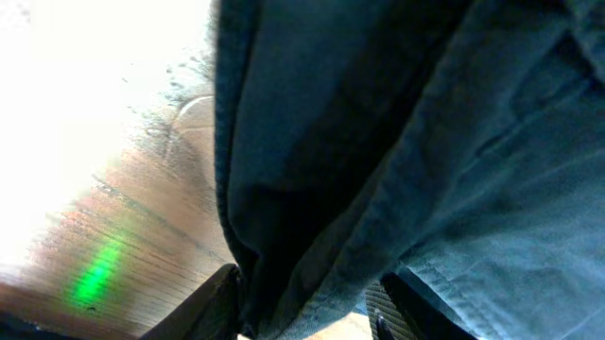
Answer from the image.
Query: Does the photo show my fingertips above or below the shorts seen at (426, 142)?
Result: below
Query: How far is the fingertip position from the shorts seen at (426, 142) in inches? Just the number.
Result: 2
